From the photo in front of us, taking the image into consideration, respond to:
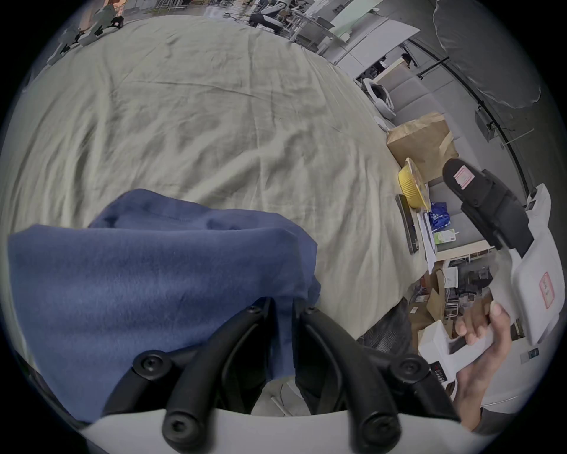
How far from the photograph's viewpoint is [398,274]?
286 mm

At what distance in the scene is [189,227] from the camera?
0.402 feet

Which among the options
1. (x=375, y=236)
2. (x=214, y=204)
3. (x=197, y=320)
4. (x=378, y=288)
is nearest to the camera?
(x=197, y=320)

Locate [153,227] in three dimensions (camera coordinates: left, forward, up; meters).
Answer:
(0.102, 0.106, 0.000)

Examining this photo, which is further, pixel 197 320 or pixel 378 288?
pixel 378 288

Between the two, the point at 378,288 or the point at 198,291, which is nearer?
the point at 198,291

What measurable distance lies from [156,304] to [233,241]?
7.3 cm

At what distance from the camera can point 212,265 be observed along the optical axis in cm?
10.8

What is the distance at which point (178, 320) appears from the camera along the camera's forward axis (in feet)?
0.295

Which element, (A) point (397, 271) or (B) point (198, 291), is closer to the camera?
(B) point (198, 291)

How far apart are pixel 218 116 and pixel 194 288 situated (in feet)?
0.612

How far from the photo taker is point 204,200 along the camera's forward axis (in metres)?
0.133

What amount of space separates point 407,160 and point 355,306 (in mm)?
479

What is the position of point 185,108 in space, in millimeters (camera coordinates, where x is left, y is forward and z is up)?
(115, 141, 139)

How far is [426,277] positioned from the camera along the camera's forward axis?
140.2 centimetres

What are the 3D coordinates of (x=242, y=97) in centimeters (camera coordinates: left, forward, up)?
(5.9, 19.0, 18.7)

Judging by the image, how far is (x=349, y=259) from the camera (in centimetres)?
20.8

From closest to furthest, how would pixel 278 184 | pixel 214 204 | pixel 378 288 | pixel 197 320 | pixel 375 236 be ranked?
pixel 197 320, pixel 214 204, pixel 278 184, pixel 378 288, pixel 375 236

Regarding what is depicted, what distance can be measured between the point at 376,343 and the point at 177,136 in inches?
17.49

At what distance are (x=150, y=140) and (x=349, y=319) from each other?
304mm

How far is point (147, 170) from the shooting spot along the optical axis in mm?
110

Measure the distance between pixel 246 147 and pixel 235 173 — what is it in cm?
4.0

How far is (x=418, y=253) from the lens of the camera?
14.94 inches
